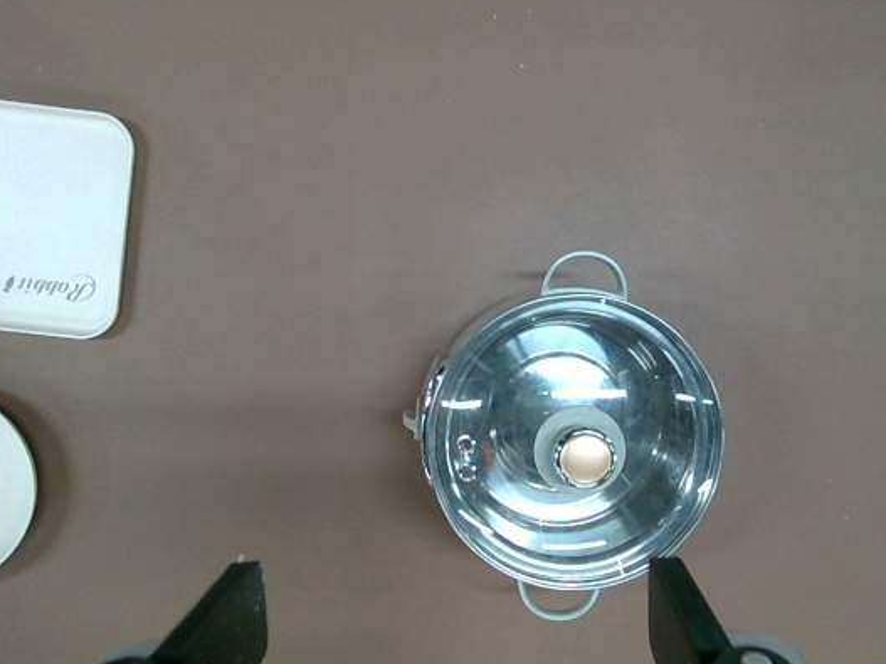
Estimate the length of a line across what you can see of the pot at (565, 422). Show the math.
Actual size ≈ 24.3 cm
Edge pixels: (452, 527), (689, 350)
Apparent size = √((689 − 452)² + (527 − 350)²) = 296 px
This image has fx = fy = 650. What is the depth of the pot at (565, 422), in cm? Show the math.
Depth = focal length × actual size / apparent size = 650 × 24.3 / 296 = 53.4 cm
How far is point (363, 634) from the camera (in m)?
0.656
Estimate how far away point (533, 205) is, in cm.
65.0
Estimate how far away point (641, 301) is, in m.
0.655
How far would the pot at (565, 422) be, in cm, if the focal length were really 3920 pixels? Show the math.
Depth = focal length × actual size / apparent size = 3920 × 24.3 / 296 = 321.8 cm
